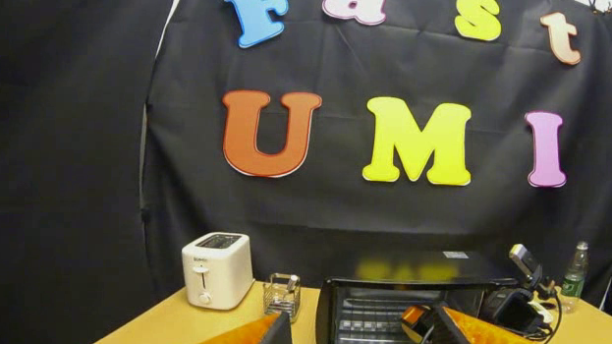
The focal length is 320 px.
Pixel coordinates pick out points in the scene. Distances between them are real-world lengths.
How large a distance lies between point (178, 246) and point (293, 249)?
372 mm

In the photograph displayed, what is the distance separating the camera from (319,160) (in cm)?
87.3

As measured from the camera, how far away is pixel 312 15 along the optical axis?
913mm

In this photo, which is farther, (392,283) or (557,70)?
(557,70)

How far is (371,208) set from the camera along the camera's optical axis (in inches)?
33.38

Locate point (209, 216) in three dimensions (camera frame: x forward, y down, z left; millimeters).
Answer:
(894, 145, 289)

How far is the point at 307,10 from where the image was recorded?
3.003 ft

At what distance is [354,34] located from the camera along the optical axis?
896 mm

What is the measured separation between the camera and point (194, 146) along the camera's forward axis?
2.976 ft

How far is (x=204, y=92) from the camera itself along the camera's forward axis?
3.018ft

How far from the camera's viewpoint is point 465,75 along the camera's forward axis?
33.71 inches

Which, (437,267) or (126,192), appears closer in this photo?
(437,267)

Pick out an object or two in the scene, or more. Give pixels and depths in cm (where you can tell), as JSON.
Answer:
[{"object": "small clear holder", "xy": [281, 295]}, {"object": "black electric oven", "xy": [398, 306]}, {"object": "bottle", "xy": [575, 273], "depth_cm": 47.7}, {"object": "white toaster", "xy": [217, 269], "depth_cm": 59.6}]

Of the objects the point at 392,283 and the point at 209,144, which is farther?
the point at 209,144

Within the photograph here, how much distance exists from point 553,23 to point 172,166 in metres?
1.474

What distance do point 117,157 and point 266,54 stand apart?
0.570 m

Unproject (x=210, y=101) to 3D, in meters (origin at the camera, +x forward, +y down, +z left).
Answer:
(0.918, -0.242, 0.299)

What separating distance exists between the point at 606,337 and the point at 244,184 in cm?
101.9
